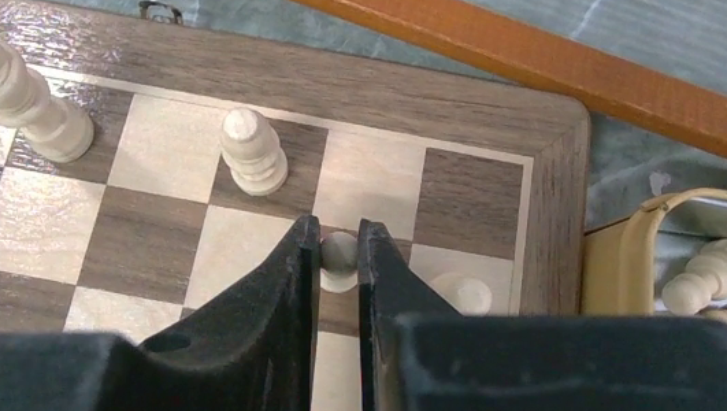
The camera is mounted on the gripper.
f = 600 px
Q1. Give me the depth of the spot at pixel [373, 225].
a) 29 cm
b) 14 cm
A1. b

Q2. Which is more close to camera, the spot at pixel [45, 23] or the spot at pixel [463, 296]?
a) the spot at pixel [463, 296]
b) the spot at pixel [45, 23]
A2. a

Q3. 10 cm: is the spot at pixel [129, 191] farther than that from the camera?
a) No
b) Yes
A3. b

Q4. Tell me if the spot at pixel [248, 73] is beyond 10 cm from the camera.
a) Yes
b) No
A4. a

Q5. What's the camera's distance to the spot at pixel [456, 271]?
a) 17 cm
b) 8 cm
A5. a

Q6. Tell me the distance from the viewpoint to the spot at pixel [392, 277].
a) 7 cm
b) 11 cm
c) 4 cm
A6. b

